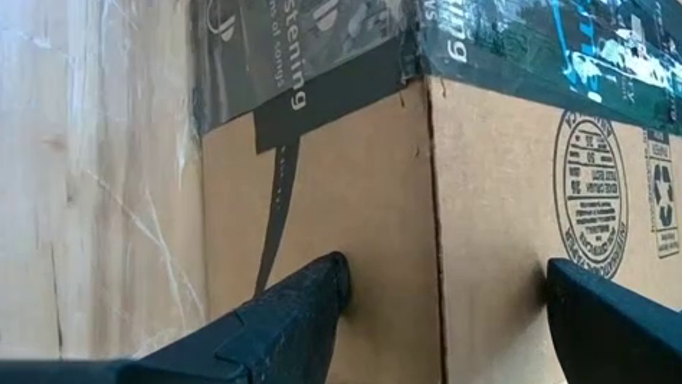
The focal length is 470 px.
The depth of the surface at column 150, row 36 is 5.9 inches.
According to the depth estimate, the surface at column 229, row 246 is 5.6 inches from the camera.
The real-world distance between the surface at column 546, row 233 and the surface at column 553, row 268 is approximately 0.6 inches.
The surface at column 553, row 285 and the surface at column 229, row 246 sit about 3.6 inches from each other.
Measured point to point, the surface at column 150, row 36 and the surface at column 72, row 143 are 1.6 inches apart.
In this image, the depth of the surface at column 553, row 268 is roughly 3.7 inches.
